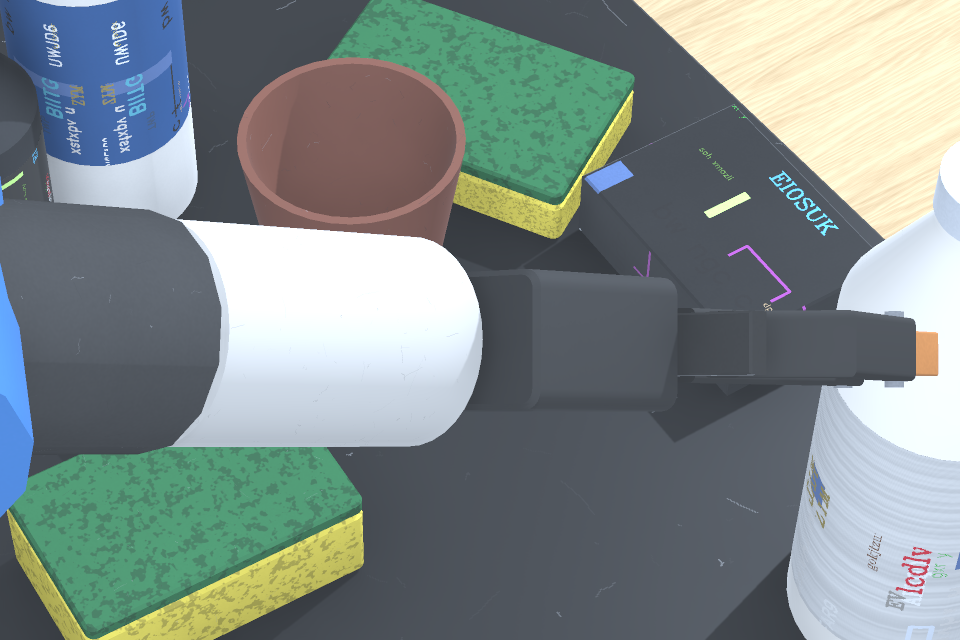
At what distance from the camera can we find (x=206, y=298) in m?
0.522

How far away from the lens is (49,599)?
2.763 ft

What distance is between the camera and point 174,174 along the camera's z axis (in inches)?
37.21

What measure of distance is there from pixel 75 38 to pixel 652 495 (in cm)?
24.0

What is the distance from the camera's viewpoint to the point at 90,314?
19.75 inches

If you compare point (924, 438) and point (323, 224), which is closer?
point (924, 438)

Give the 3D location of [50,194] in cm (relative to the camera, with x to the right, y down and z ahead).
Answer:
(-14.6, -4.3, 91.6)

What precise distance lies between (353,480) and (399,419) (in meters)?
0.323

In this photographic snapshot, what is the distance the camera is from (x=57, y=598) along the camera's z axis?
2.718ft

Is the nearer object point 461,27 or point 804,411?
point 804,411

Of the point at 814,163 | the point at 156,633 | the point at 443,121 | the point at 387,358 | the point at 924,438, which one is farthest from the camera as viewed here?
the point at 814,163

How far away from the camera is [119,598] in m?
0.815

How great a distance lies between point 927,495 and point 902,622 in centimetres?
6.5

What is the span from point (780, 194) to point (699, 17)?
104.6 cm

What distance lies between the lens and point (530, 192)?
3.092ft

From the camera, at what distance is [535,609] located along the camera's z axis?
2.818ft

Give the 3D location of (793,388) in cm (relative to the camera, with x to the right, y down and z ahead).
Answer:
(10.6, 2.3, 91.7)

